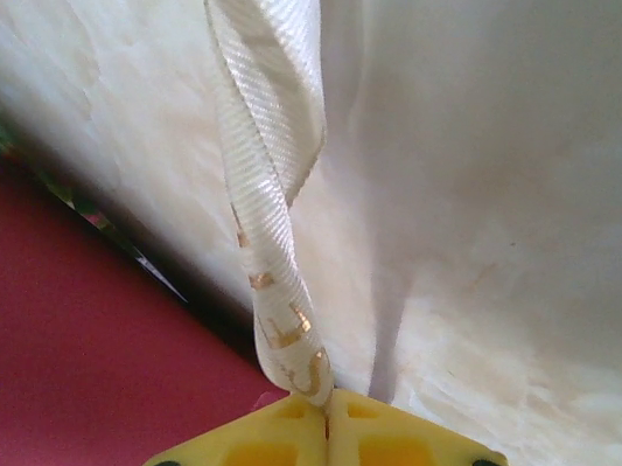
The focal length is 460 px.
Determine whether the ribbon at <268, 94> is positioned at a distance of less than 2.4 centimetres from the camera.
no
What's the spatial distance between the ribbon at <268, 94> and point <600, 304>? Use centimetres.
6
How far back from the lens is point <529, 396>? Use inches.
4
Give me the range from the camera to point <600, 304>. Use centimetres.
7
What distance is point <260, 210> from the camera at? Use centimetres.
7
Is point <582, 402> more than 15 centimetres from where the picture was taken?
no
